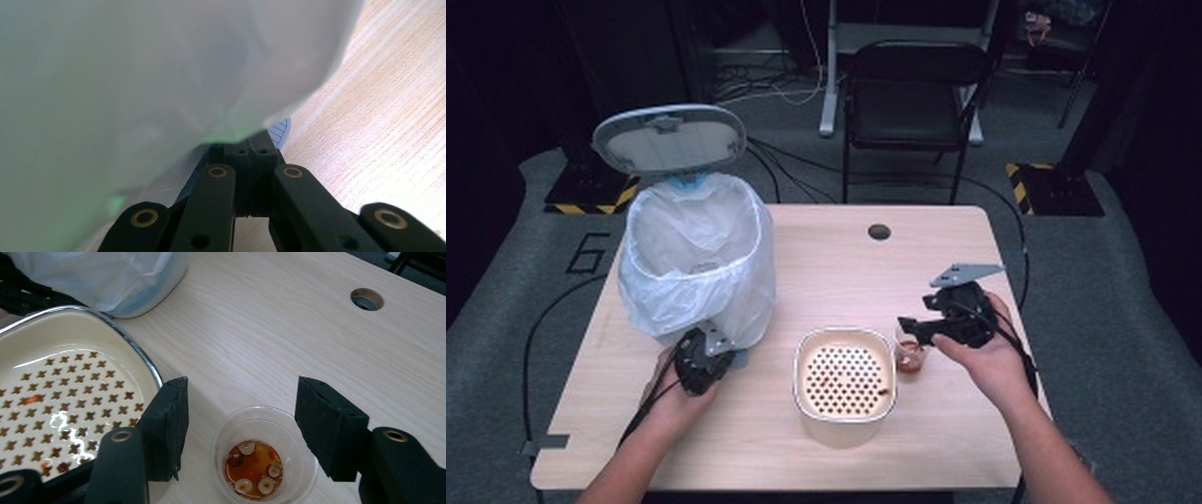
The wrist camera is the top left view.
Prompt: What's the camera's distance to the point at (x=395, y=38)? A rough figure will do.
Response: Around 13 centimetres

Prompt: farther from camera: the point at (x=60, y=235) than the point at (x=376, y=32)?
Response: No

Prompt: Length of the straight line joining the bag at (x=159, y=73) and the point at (x=138, y=152)? A rough figure will do.
Response: Around 5 centimetres

Prompt: Work out how far the bag at (x=159, y=73) is from the camera's viewpoint. A rough figure will do.
Response: Around 13 centimetres

Prompt: Between the point at (x=341, y=33) and the point at (x=60, y=235), how far is it? A rough figure will do.
Response: Around 17 centimetres

Prompt: How far does the point at (x=376, y=32) sit from the point at (x=110, y=218)? A rough figure will do.
Response: Around 18 centimetres

